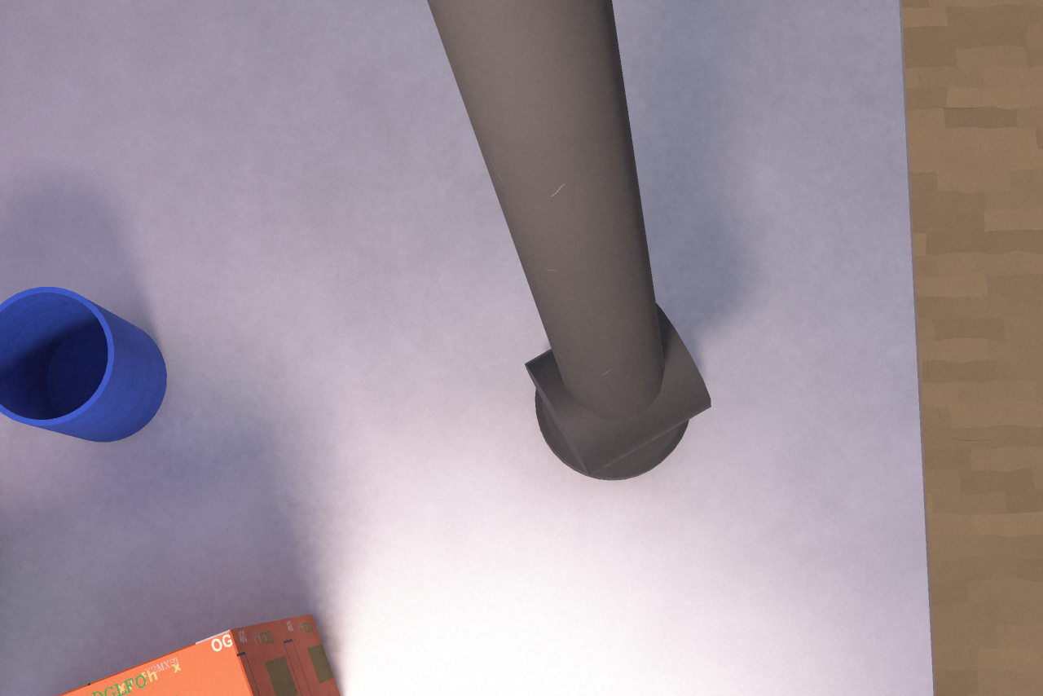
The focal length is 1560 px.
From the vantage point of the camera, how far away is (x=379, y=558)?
86.4cm

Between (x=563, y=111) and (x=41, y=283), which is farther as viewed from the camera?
(x=41, y=283)

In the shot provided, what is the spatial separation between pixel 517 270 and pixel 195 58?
0.225 meters

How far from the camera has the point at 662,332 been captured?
2.455 feet

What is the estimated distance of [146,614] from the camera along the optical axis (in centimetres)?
86.4

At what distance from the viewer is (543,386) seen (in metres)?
0.749

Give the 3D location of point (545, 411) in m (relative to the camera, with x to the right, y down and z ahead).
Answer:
(0.013, 0.034, 0.838)

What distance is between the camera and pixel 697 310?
34.59 inches

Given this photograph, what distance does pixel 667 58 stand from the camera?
35.40 inches

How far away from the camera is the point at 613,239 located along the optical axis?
546mm

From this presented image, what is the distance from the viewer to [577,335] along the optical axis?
2.067 ft

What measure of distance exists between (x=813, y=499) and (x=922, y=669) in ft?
0.354

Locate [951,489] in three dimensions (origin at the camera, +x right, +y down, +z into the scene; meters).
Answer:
(0.484, 0.159, 1.760)

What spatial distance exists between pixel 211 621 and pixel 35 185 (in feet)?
0.885

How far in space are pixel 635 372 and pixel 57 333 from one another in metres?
0.355

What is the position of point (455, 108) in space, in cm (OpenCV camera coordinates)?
(-3.8, -13.7, 89.9)

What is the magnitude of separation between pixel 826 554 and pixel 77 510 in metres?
0.417

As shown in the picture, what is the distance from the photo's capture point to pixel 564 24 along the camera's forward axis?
406 millimetres

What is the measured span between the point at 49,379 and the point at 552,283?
1.345 ft
